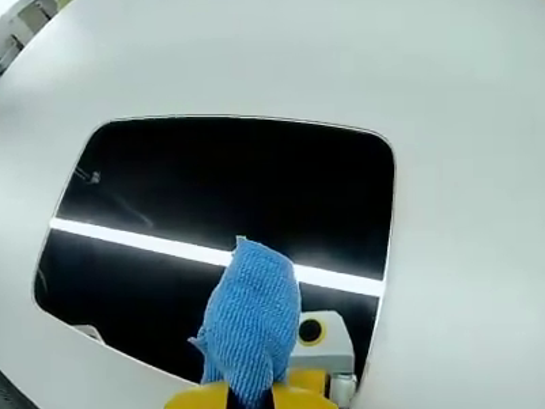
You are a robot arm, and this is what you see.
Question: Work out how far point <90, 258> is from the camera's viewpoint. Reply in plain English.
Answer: The image puts point <90, 258> at a depth of 15.6 centimeters.

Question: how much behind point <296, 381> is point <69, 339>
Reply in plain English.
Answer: Taking point <296, 381> as the reference, point <69, 339> is farther away by 3.5 centimeters.

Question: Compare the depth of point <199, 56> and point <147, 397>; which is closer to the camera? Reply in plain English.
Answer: Looking at point <199, 56> and point <147, 397>, the camera sits closer to point <147, 397>.

